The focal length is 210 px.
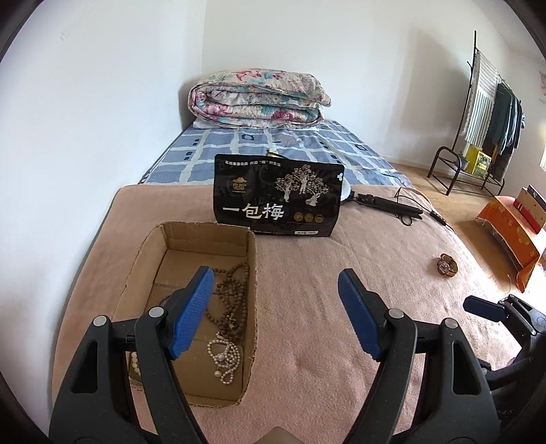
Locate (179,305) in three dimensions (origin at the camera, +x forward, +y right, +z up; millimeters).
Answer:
(77, -40, -38)

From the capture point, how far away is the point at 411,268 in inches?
14.39

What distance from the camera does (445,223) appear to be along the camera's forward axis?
502mm

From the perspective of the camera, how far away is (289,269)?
0.352m

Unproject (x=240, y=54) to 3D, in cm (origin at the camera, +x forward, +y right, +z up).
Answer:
(113.3, -23.2, 110.8)

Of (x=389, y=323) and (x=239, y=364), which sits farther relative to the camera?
(x=239, y=364)

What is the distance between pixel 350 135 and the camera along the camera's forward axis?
1173mm

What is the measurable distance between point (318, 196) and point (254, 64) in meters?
1.320

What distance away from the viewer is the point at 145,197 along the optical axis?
1.481ft

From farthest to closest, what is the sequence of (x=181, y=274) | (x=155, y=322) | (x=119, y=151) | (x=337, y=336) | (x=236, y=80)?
(x=236, y=80), (x=119, y=151), (x=181, y=274), (x=337, y=336), (x=155, y=322)

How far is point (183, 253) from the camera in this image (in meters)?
0.346

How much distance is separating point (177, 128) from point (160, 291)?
0.897 metres

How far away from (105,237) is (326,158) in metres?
0.782

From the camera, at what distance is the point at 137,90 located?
0.459 meters

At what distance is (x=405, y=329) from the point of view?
0.196 feet

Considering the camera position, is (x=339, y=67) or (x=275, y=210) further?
(x=339, y=67)

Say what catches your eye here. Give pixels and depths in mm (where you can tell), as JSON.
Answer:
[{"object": "gold watch", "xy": [446, 264], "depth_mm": 343}, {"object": "white pearl necklace", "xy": [223, 355]}, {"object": "open cardboard box", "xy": [250, 280]}, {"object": "black snack bag", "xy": [277, 197], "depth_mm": 383}, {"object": "clothes rack", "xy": [485, 129]}, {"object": "folded floral quilt", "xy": [257, 98], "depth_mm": 949}]

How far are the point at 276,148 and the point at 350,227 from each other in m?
0.501
